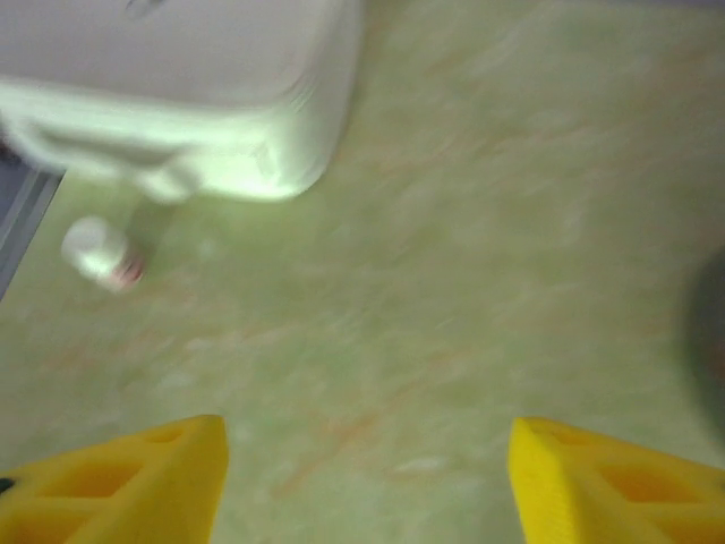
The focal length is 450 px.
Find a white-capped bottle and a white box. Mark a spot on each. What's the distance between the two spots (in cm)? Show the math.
White-capped bottle: at (101, 253), depth ~ 26.9 cm
White box: at (205, 91), depth ~ 25.6 cm
Difference across the image ~ 11.6 cm
Depth difference = 26.9 - 25.6 = 1.3 cm
Straight-line distance = sqrt(difference across the image**2 + depth difference**2) = sqrt(11.6**2 + 1.3**2) = 11.7 cm
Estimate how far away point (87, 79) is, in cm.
26.0
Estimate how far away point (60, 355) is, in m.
0.289
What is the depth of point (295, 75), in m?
0.261
